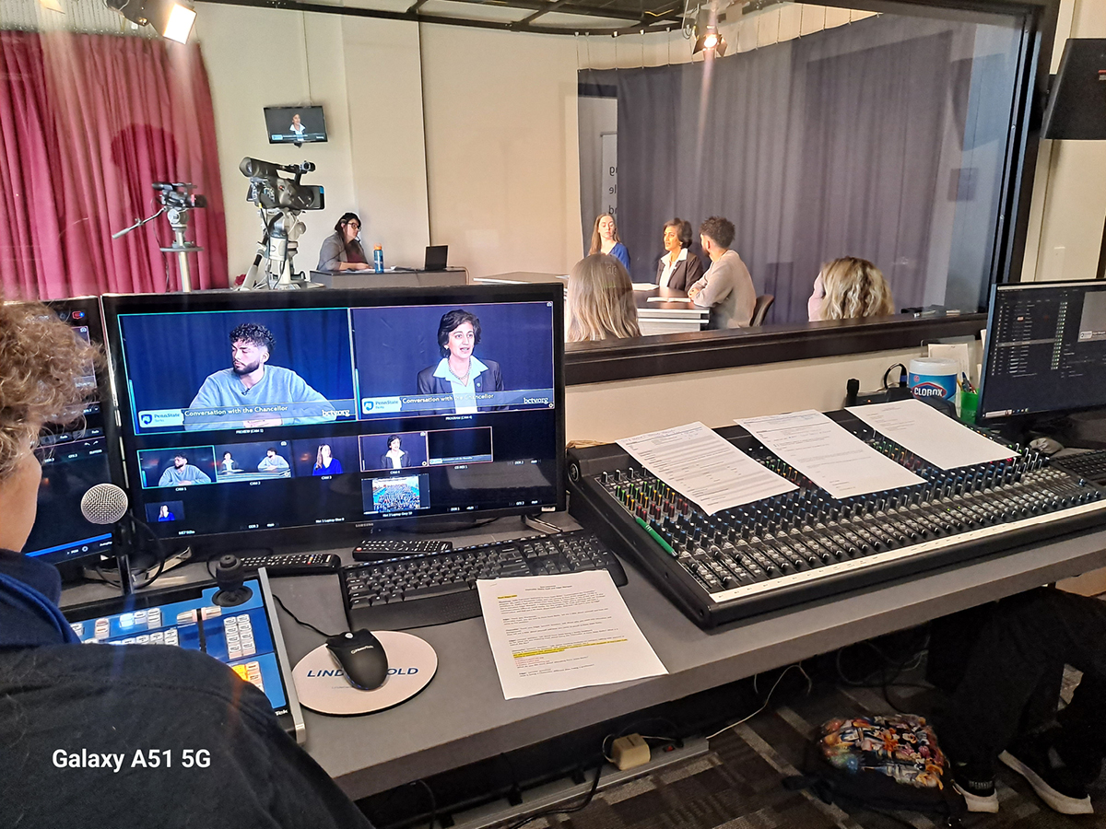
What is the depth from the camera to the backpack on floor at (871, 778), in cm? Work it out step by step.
Edges: (783, 781), (965, 810)
True span across the view: about 39.8 cm
Apparent span = sqrt((965 - 783)^2 + (810 - 781)^2) = 184 px
Focal length: about 750 px
Distance = focal length * true span / apparent span = 750 * 39.8 / 184 = 162.2 cm
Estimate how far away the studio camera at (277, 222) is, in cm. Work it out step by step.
Edges: (280, 163), (280, 290)
True span across the view: about 30.6 cm
Apparent span = 290 - 163 = 127 px
Distance = focal length * true span / apparent span = 750 * 30.6 / 127 = 180.7 cm
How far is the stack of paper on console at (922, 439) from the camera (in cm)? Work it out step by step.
Edges: (847, 408), (1017, 455)
True span across the view: about 33.7 cm
Apparent span = sqrt((1017 - 847)^2 + (455 - 408)^2) = 176 px
Distance = focal length * true span / apparent span = 750 * 33.7 / 176 = 143.6 cm
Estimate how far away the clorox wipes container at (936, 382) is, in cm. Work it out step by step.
Edges: (907, 380), (957, 380)
True span across the view: about 11.7 cm
Apparent span = 957 - 907 = 50 px
Distance = focal length * true span / apparent span = 750 * 11.7 / 50 = 175.5 cm
